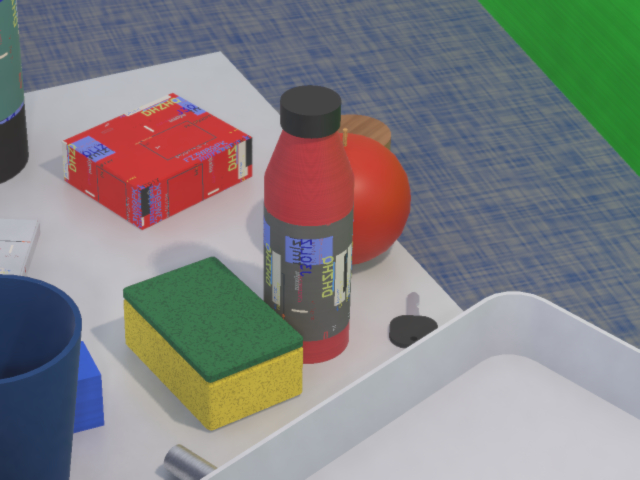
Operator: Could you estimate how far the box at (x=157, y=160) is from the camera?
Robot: around 1.057 metres
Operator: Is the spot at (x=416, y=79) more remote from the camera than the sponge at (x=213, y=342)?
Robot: yes
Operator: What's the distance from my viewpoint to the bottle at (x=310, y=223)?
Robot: around 0.898 metres
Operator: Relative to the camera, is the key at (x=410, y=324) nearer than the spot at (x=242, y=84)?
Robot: yes
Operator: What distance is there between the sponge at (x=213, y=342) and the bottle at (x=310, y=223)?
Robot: around 0.076 metres
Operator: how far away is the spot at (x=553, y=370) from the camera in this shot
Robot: around 0.941 metres
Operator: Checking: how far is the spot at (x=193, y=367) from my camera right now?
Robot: around 0.890 metres
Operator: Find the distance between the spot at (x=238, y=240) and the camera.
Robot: around 1.042 metres
